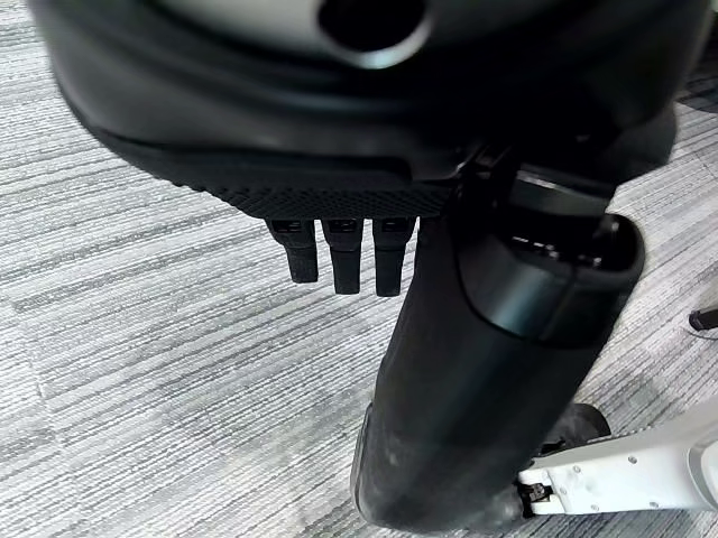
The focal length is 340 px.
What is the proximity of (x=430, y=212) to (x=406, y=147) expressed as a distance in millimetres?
21

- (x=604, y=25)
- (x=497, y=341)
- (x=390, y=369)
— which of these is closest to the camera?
(x=604, y=25)

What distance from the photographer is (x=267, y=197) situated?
7.3 cm

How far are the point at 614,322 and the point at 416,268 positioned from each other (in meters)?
0.039

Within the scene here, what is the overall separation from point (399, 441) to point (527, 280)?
0.058 metres

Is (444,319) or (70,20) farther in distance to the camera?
(444,319)

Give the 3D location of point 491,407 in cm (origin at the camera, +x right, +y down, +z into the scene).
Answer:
(2.4, 2.6, 7.1)

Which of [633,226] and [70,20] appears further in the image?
[633,226]

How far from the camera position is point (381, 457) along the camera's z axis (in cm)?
10.0

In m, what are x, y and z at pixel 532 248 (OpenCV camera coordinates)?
(0.027, -0.006, 0.058)

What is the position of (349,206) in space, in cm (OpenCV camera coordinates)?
(-0.6, -1.7, 7.6)

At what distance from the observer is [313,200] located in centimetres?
7.3

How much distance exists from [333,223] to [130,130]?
0.067 meters

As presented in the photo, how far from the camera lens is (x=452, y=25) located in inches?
1.65

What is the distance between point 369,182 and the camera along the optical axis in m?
0.064

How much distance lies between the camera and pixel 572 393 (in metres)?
0.071

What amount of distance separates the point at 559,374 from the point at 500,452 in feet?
0.090

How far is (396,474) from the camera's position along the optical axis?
0.320 feet

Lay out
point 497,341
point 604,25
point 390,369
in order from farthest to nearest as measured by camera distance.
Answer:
point 390,369 > point 497,341 > point 604,25

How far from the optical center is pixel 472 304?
0.205 feet

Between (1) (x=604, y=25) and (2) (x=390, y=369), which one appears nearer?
(1) (x=604, y=25)

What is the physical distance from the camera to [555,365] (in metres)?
0.063

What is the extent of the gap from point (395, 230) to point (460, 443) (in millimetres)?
70
